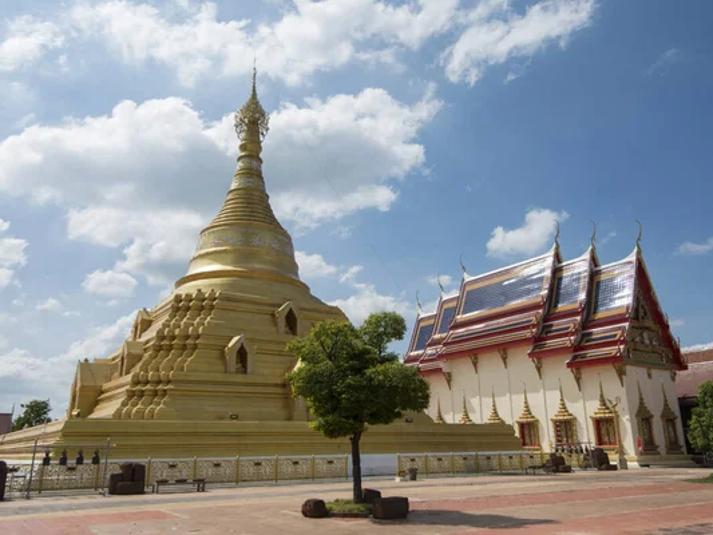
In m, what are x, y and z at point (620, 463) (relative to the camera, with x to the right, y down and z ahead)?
(12.47, 9.28, 28.80)

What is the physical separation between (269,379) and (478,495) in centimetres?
1321

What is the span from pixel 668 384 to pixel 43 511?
32.3 meters

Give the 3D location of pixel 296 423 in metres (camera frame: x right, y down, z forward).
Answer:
(-2.36, 6.12, 24.03)

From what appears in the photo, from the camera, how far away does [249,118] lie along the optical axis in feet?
127

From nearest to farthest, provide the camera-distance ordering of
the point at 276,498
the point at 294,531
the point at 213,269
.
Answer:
1. the point at 294,531
2. the point at 276,498
3. the point at 213,269

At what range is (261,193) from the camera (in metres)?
36.5

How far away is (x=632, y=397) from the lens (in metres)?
31.5

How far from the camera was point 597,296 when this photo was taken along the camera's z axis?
3577 cm

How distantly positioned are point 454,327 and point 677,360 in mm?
14006

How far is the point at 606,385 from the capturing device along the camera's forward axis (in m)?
32.2

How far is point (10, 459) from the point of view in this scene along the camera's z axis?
81.7 feet

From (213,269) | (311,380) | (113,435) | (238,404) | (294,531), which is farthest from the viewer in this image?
(213,269)

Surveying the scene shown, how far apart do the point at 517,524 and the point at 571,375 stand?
2525 cm

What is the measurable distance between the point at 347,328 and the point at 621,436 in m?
23.3

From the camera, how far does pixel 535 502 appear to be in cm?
1385

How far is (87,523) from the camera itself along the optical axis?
11.0m

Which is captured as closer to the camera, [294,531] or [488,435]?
[294,531]

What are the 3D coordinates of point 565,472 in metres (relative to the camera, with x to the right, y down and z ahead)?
(8.73, 8.60, 25.49)

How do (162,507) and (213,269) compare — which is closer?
(162,507)

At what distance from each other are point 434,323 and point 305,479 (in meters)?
28.9

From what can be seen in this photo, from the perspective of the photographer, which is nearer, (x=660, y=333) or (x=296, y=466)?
(x=296, y=466)

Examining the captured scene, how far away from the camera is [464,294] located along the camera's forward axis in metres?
43.9
